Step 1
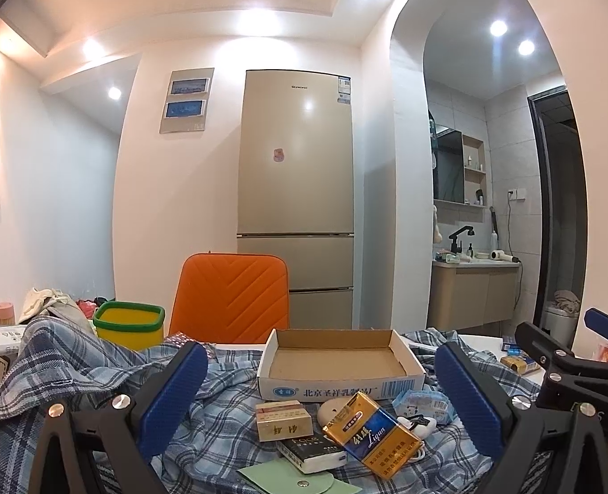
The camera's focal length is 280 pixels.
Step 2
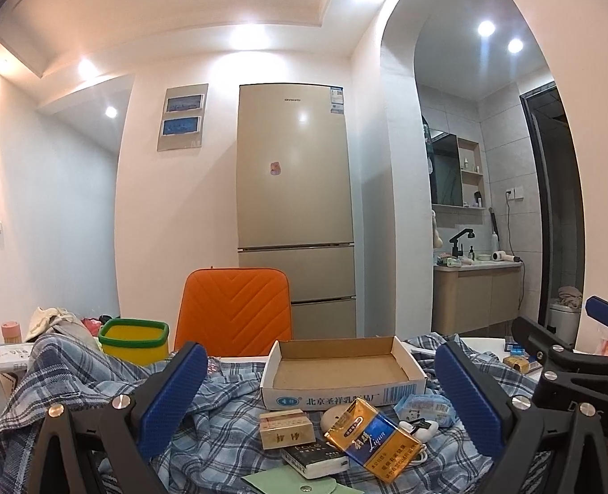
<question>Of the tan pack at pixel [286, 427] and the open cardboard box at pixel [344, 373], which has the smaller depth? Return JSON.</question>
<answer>{"result": "tan pack"}</answer>
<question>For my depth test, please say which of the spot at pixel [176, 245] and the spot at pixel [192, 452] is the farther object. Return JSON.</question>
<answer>{"result": "spot at pixel [176, 245]"}</answer>
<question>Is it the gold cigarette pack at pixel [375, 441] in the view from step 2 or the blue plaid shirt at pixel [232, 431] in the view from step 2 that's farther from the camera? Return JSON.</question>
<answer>{"result": "blue plaid shirt"}</answer>
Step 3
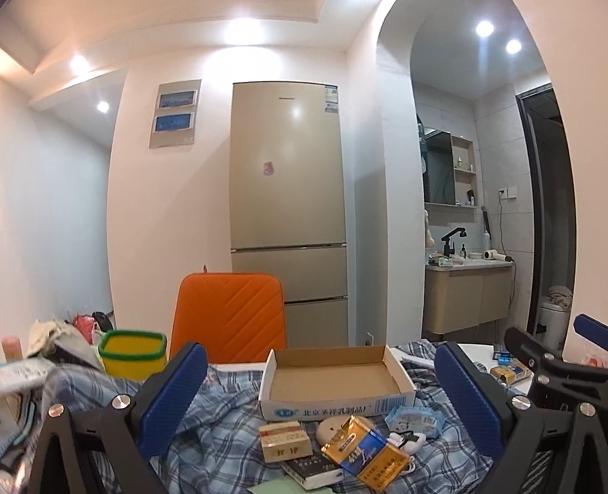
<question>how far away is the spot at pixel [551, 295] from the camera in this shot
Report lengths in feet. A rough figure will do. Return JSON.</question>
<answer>{"result_ft": 5}</answer>
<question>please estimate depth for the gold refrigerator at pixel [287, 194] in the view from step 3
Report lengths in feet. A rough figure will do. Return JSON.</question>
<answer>{"result_ft": 4}</answer>
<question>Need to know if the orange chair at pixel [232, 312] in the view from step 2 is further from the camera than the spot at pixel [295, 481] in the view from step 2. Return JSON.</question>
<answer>{"result": true}</answer>
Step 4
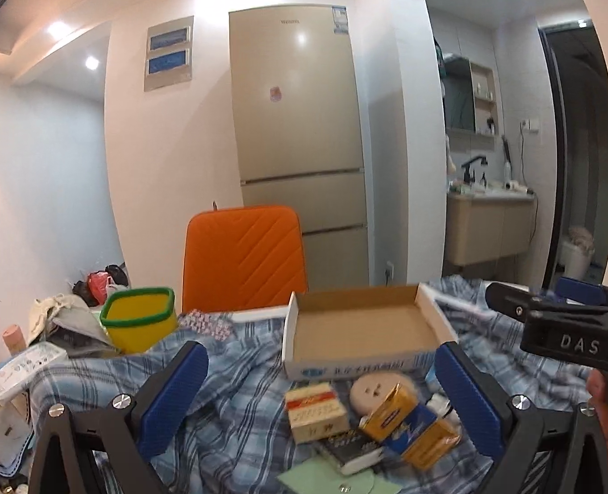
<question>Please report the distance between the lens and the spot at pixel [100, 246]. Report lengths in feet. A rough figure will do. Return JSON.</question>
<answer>{"result_ft": 9}</answer>
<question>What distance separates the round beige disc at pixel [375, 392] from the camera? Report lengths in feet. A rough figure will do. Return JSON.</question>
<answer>{"result_ft": 1}</answer>
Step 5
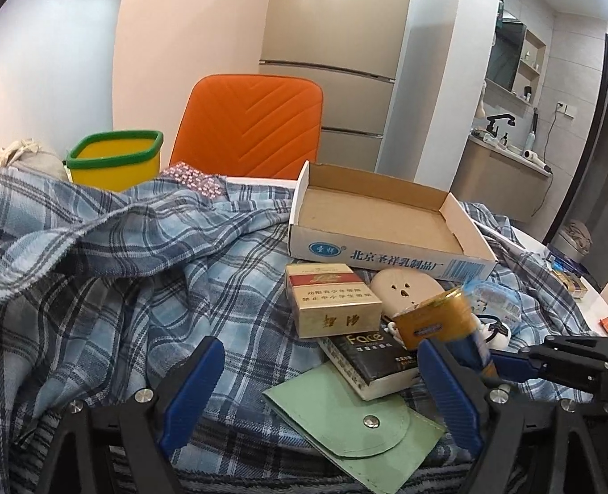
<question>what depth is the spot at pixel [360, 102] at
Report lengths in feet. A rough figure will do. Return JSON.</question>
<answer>{"result_ft": 3}</answer>
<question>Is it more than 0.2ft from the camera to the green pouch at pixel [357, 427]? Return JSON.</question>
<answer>{"result": true}</answer>
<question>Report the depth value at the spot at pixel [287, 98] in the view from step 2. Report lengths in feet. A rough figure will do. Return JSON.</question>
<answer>{"result_ft": 4}</answer>
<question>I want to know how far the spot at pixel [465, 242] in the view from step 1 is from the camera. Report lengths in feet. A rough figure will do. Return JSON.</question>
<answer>{"result_ft": 6}</answer>
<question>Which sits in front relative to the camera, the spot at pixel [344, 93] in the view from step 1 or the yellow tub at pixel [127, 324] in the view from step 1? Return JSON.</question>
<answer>{"result": "yellow tub at pixel [127, 324] in the view from step 1"}</answer>
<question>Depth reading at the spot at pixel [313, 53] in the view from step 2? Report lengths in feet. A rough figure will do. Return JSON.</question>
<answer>{"result_ft": 6}</answer>
